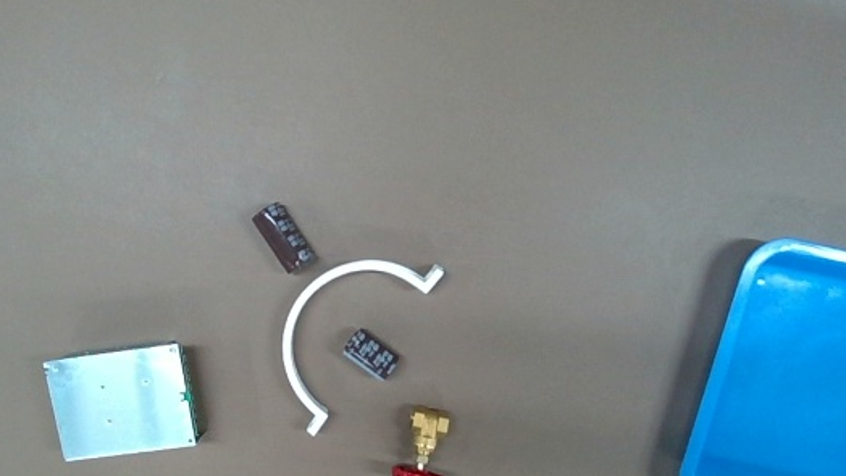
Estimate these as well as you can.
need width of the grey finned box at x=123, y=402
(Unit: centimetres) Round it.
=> Approximately 13 cm.
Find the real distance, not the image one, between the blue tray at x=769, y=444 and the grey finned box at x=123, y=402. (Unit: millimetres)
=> My estimate is 625 mm.
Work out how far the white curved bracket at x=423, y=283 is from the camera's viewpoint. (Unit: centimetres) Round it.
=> Its depth is about 57 cm.
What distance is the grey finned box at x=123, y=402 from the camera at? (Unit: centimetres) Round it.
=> Roughly 58 cm from the viewpoint.
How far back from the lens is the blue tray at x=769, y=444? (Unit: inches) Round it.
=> 24 in, roughly.
